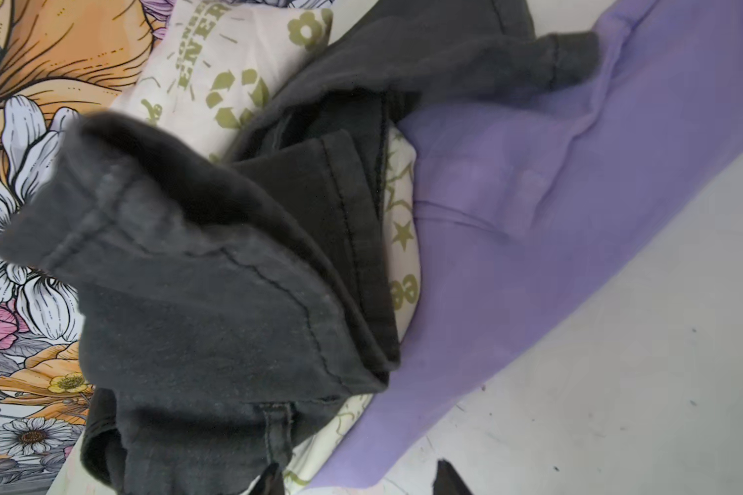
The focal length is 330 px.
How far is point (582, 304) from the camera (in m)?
0.14
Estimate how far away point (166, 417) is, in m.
0.14
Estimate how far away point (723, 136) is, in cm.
11.1
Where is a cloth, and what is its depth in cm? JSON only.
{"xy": [561, 182], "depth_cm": 11.9}
